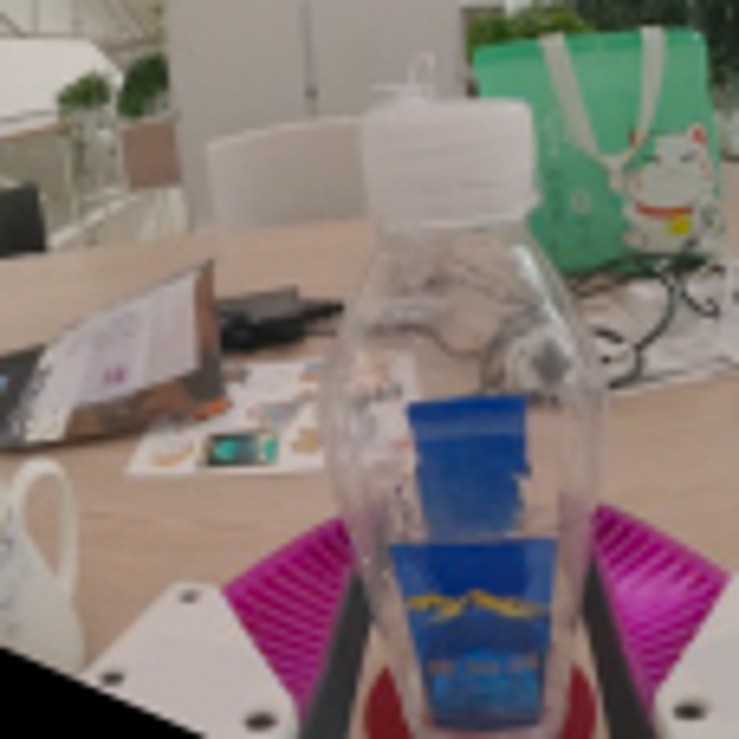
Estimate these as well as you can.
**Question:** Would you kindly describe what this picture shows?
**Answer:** A gripper with magenta ribbed fingers has a clear, white-capped bottle between them, with a green bag with a cartoon cat, a silvery packet, a white mug, papers and black cables behind it.

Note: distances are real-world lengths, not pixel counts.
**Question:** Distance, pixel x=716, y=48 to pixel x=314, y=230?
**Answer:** ~10ft.

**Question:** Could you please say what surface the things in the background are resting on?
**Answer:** They are resting on a light wood-coloured table.

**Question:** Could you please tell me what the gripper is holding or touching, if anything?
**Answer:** The gripper is holding a clear plastic bottle with a white cap and a blue label.

